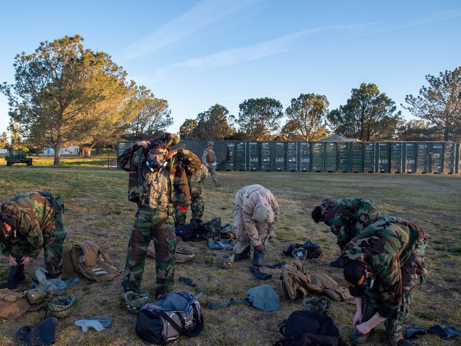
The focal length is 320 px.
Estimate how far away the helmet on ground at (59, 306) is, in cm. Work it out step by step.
Endpoints: (46, 304), (74, 304)
Actual size ~ 32.8 cm
Size in the image = 74 - 46 = 28 px
Depth = focal length * actual size / size in the image = 320 * 32.8 / 28 = 374.9 cm
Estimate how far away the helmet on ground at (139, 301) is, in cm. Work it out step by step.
Endpoints: (124, 296), (151, 296)
Actual size ~ 33.7 cm
Size in the image = 151 - 124 = 27 px
Depth = focal length * actual size / size in the image = 320 * 33.7 / 27 = 399.4 cm
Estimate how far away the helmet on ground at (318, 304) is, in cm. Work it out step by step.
Endpoints: (302, 300), (331, 306)
Actual size ~ 36.1 cm
Size in the image = sqrt((331 - 302)**2 + (306 - 300)**2) = 30 px
Depth = focal length * actual size / size in the image = 320 * 36.1 / 30 = 385.1 cm
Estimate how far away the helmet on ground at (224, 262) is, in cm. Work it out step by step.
Endpoints: (214, 257), (234, 257)
Actual size ~ 33.3 cm
Size in the image = 234 - 214 = 20 px
Depth = focal length * actual size / size in the image = 320 * 33.3 / 20 = 532.8 cm
